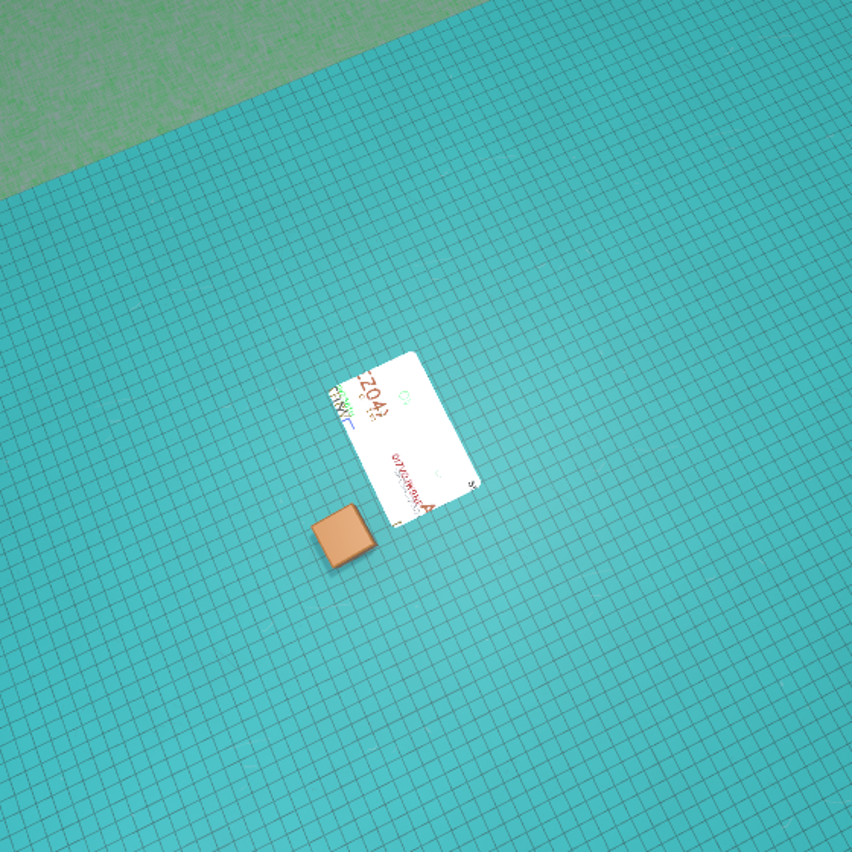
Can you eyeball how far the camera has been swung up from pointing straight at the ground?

12°

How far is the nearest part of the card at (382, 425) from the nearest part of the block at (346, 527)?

1.1 centimetres

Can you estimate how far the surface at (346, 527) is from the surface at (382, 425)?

6.4 centimetres

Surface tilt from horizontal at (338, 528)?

0°

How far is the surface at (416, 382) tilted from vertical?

90°

